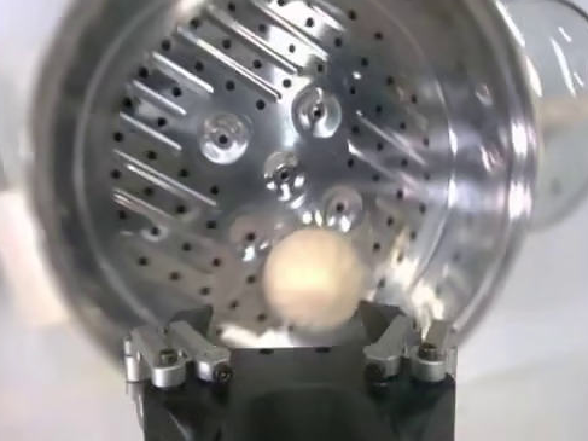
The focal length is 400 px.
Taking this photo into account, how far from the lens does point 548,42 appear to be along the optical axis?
1.685 ft

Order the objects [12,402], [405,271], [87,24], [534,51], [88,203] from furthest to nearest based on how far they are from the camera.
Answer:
1. [534,51]
2. [12,402]
3. [405,271]
4. [88,203]
5. [87,24]

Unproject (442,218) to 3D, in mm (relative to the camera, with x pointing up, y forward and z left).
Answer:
(2, 332, -122)

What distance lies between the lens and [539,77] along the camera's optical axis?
0.517 m

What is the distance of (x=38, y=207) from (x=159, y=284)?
0.104 m

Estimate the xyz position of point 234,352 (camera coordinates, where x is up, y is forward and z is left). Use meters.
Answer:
(-0.053, 0.158, 0.024)

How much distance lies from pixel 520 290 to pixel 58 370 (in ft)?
1.950

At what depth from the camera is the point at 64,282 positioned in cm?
21.6

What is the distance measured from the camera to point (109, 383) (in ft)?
1.399

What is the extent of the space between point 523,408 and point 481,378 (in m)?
0.100

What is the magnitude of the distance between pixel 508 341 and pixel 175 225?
516 mm

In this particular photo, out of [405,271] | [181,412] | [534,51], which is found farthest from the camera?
[534,51]

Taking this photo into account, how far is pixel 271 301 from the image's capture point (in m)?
0.274

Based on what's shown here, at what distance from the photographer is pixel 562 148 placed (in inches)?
21.67

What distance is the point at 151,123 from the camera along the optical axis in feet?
0.885

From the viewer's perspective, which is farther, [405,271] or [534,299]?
[534,299]

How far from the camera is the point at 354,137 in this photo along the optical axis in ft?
1.015

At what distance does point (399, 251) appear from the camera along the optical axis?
331 mm

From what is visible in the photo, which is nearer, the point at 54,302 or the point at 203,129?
the point at 54,302

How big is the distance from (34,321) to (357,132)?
253mm

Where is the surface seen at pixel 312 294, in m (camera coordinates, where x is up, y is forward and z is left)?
(-0.049, 0.263, -0.012)

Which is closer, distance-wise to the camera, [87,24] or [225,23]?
[87,24]

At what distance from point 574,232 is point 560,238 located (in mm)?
24
